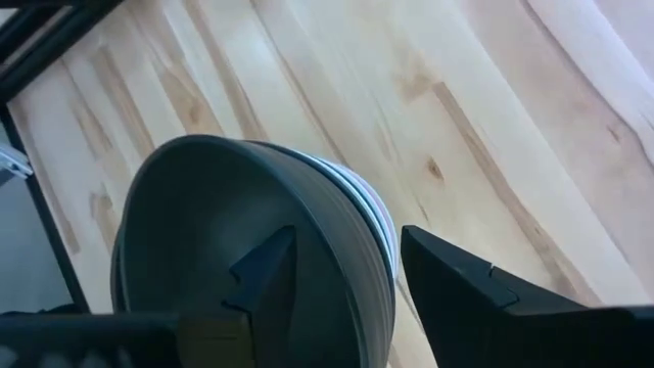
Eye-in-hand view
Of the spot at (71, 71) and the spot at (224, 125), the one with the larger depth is the spot at (71, 71).
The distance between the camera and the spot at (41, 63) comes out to 436 millimeters.
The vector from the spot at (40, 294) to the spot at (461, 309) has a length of 560 millimeters.
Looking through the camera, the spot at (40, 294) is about 436 millimeters away.
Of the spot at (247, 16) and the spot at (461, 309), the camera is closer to the spot at (461, 309).
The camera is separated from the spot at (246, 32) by 363 millimeters.
